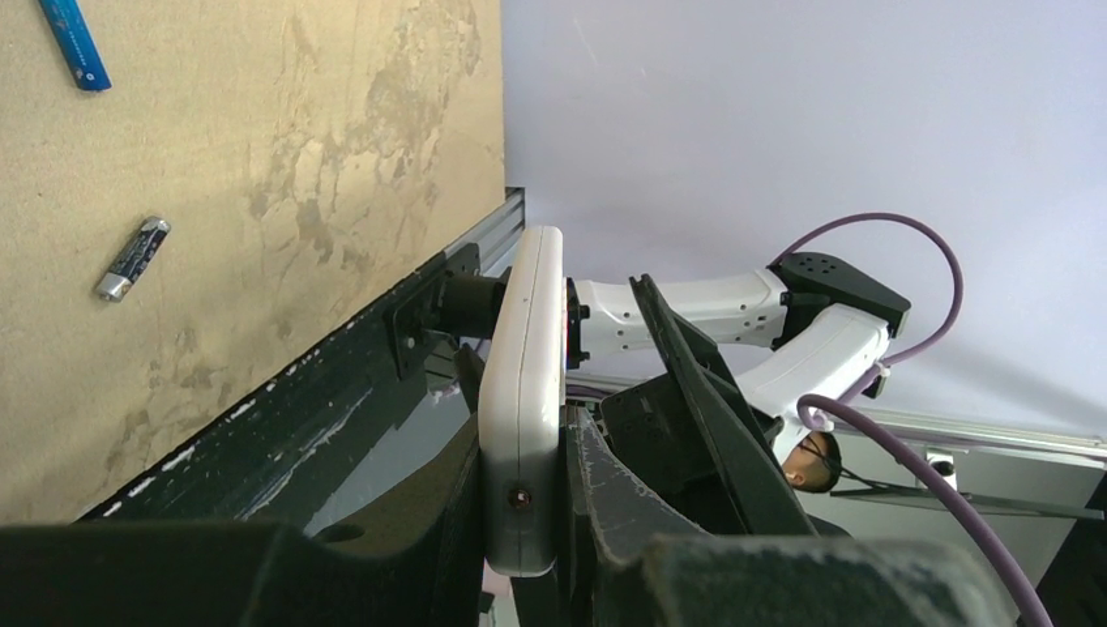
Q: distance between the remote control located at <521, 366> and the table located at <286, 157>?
Straight line: 11.6 in.

